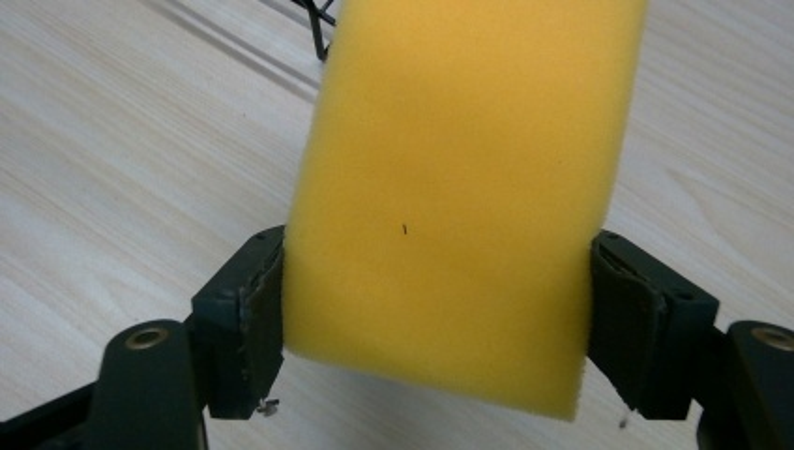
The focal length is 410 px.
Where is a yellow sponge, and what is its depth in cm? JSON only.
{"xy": [461, 156], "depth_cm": 8.8}
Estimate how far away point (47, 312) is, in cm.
17.6
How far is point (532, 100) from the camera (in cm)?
8.7
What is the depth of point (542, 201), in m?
0.087
